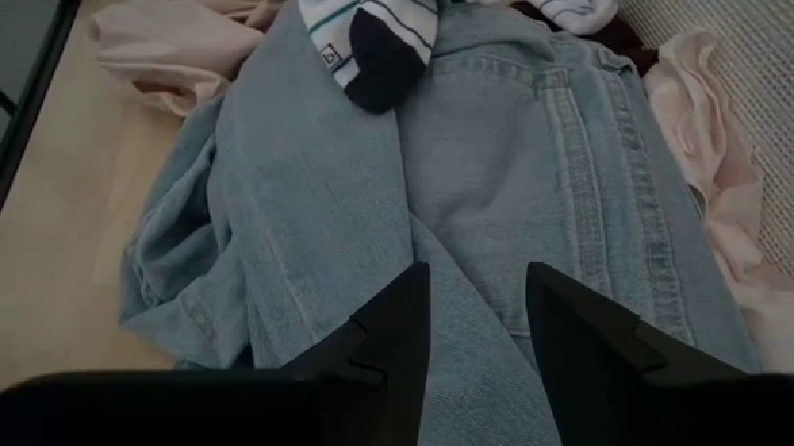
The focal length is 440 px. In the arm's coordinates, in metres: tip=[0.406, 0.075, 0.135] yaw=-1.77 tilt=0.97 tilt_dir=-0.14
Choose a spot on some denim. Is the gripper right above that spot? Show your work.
Denim: at (543, 175)
Where the gripper would land: (478, 357)
Error right in the picture: about 0.034 m
Error up in the picture: about 0.079 m
Picture right, in the arm's axes = (cos(yaw), sin(yaw)) = (cos(-1.77), sin(-1.77)) = (-0.198, -0.980)
Picture up, in the arm's axes = (-sin(yaw), cos(yaw)) = (0.980, -0.198)
Move = error right * picture right + error up * picture up = 0.034 * (-0.198, -0.980) + 0.079 * (0.980, -0.198) = (0.071, -0.049) m
Target = tip + move = (0.406, 0.075) + (0.071, -0.049) = (0.477, 0.026) m
Length of the move = sqrt(0.071^2 + (-0.049)^2) = 0.086 m
Lined up (within 0.02 m)? 0.086 >= 0.02, so no
